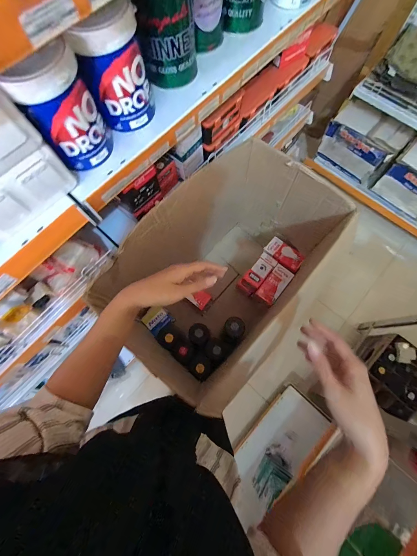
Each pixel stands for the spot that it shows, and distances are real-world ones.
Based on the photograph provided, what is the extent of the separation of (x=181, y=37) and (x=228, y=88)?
12.7 centimetres

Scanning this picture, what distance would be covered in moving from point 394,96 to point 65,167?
1.48 meters

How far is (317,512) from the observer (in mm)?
266

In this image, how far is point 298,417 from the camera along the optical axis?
3.638 feet

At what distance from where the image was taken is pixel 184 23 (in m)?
0.41

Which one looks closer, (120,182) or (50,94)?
(50,94)

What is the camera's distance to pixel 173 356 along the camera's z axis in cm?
72.5

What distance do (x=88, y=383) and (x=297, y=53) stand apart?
3.248ft

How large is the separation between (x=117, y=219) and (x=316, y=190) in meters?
0.52

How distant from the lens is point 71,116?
33.7cm

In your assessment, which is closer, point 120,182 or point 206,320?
point 120,182

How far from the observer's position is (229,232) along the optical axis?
3.258 ft

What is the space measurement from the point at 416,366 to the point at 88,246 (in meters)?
1.28

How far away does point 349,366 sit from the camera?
272 mm

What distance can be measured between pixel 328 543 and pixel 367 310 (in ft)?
4.53

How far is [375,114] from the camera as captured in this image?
1.35 metres

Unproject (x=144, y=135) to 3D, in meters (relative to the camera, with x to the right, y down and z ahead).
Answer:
(-0.119, -0.266, 0.450)

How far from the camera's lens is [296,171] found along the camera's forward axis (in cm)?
58.1

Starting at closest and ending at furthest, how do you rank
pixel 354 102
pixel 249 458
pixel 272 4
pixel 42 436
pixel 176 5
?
pixel 42 436 < pixel 176 5 < pixel 272 4 < pixel 249 458 < pixel 354 102

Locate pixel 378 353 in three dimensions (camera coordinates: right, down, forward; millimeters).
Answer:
(725, 321, 1031)

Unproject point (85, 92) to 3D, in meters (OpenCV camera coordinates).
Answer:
(-0.174, -0.261, 0.340)

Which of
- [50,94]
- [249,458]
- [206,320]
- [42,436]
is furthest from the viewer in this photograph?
[249,458]

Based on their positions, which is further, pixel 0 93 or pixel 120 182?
pixel 120 182
